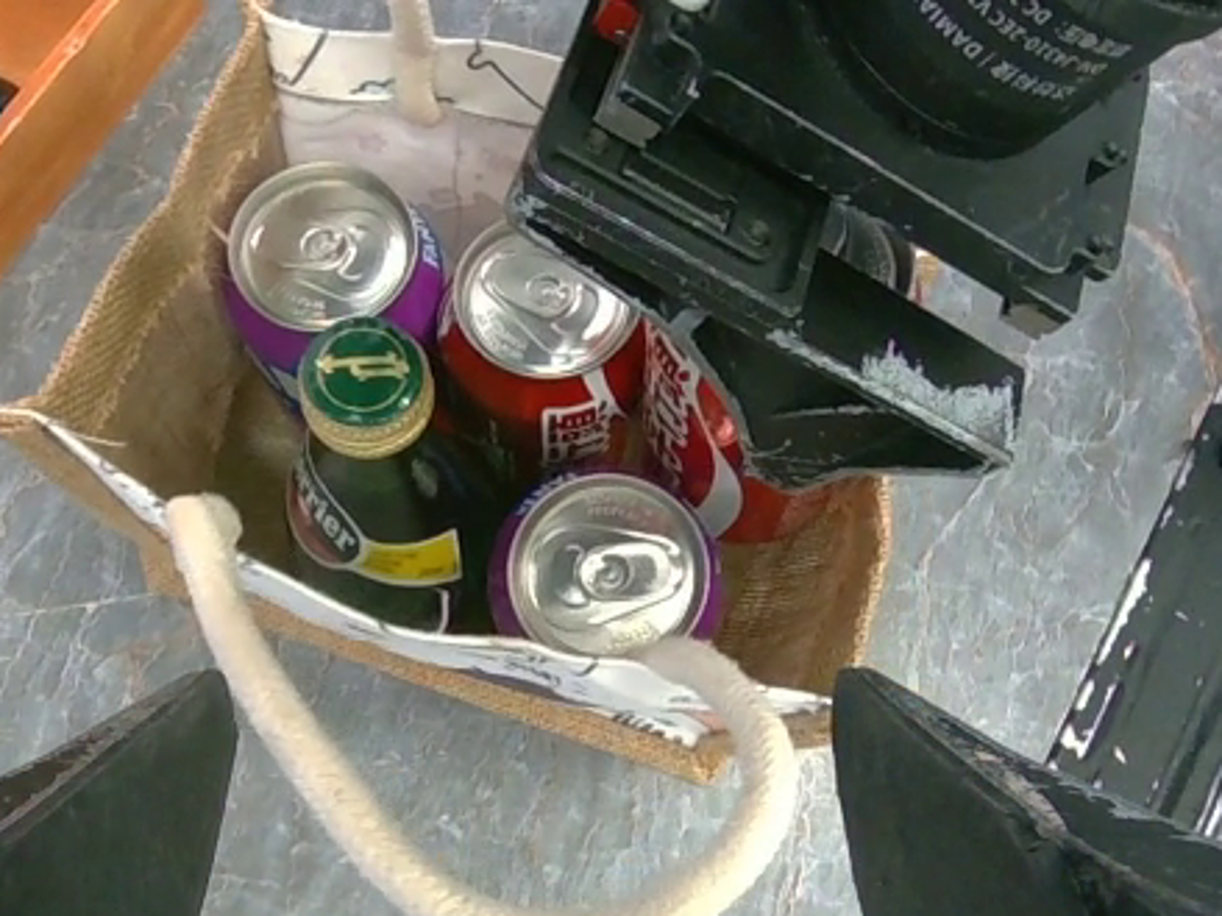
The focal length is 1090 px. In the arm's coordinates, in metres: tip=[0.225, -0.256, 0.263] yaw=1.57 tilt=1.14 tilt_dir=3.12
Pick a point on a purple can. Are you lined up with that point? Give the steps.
Purple can: at (327, 246)
Where the gripper would land if it went straight down: (501, 784)
Error right in the image ≈ -0.052 m
Error up in the image ≈ 0.143 m
Image right, in the arm's axes = (cos(yaw), sin(yaw)) = (cos(1.57), sin(1.57)) = (0.001, 1.000)
Image up, in the arm's axes = (-sin(yaw), cos(yaw)) = (-1.000, 0.001)
Move = error right × image right + error up × image up = -0.052 × (0.001, 1.000) + 0.143 × (-1.000, 0.001) = (-0.143, -0.052) m
Target = tip + move = (0.225, -0.256) + (-0.143, -0.052) = (0.082, -0.308) m
Length of the move = √((-0.143)² + (-0.052)²) = 0.152 m
Lined up (within 0.02 m)? 0.152 ≥ 0.02, so no
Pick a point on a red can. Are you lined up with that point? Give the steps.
Red can: at (541, 329)
Where the gripper would land if it went straight down: (501, 784)
Error right in the image ≈ 0.009 m
Error up in the image ≈ 0.118 m
Image right, in the arm's axes = (cos(yaw), sin(yaw)) = (cos(1.57), sin(1.57)) = (0.001, 1.000)
Image up, in the arm's axes = (-sin(yaw), cos(yaw)) = (-1.000, 0.001)
Move = error right × image right + error up × image up = 0.009 × (0.001, 1.000) + 0.118 × (-1.000, 0.001) = (-0.118, 0.009) m
Target = tip + move = (0.225, -0.256) + (-0.118, 0.009) = (0.107, -0.247) m
Length of the move = √((-0.118)² + 0.009²) = 0.118 m
Lined up (within 0.02 m)? 0.118 ≥ 0.02, so no
